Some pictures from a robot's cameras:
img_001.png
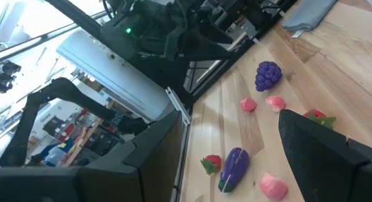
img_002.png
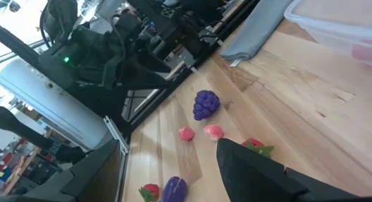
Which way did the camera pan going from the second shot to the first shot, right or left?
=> Left.
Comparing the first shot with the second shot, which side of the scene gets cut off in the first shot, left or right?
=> Right.
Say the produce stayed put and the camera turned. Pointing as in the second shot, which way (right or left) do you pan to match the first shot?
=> Left.
